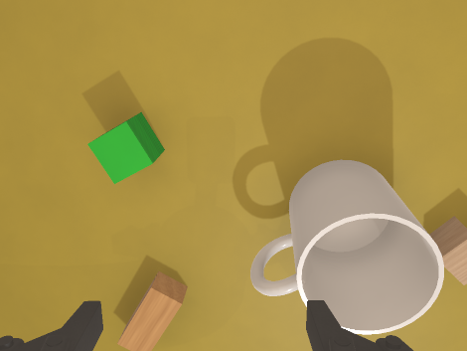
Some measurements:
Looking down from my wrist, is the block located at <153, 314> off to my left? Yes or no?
yes
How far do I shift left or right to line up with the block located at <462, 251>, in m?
0.185m to the right
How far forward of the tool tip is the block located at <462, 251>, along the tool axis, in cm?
14.7cm
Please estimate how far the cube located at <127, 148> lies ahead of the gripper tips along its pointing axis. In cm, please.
15.8cm
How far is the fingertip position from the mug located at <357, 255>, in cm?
21.8cm
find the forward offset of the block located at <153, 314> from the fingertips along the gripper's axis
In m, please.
0.185m
